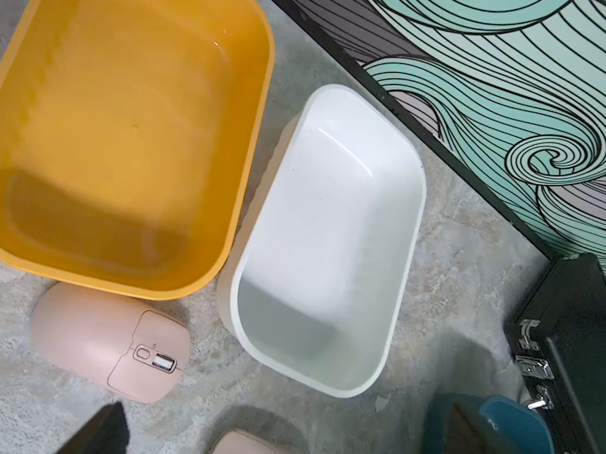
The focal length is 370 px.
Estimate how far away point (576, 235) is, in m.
0.629
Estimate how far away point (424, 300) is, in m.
0.457
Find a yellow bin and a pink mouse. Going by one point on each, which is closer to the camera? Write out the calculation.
Yellow bin: pixel (104, 159), depth ≈ 29.5 cm
Pink mouse: pixel (100, 335), depth ≈ 24.9 cm
Compare the depths: 24.9 < 29.5
Closer: pink mouse
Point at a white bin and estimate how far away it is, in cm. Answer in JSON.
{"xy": [312, 279], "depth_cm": 38.0}
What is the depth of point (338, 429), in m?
0.370
